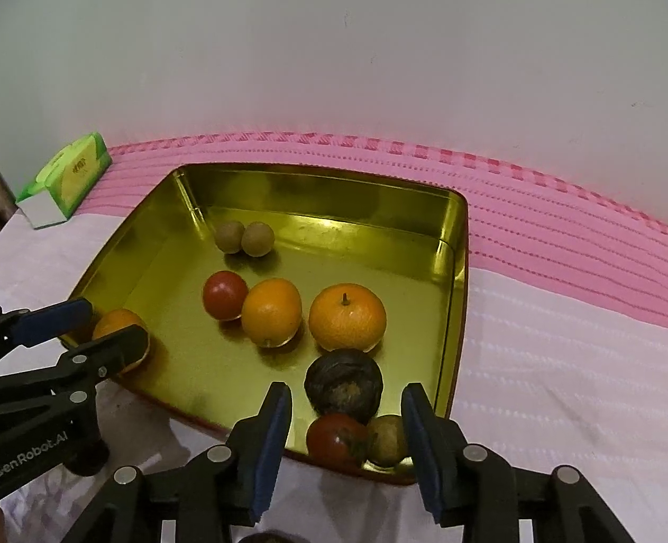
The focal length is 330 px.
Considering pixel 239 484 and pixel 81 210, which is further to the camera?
pixel 81 210

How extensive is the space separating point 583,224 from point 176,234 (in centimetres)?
36.9

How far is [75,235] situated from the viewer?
29.0 centimetres

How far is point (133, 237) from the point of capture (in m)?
0.217

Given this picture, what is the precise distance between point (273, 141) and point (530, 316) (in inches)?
12.07

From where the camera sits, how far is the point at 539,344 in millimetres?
173

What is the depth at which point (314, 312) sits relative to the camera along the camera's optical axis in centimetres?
17.0

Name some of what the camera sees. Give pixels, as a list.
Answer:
- gold tray [456,288]

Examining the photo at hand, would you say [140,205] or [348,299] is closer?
[348,299]

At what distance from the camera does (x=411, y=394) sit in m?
0.102

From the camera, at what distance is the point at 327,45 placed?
0.267 metres

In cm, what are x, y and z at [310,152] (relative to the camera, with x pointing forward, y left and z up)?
(32.2, 2.4, 12.4)

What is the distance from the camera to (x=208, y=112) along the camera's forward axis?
35.8 cm

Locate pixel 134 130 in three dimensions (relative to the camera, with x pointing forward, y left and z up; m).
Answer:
(0.401, 0.305, 0.226)

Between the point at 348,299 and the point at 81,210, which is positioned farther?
the point at 81,210

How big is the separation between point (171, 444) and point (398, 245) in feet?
0.651

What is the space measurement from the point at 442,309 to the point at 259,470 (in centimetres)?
15.6

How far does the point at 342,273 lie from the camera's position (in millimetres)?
219
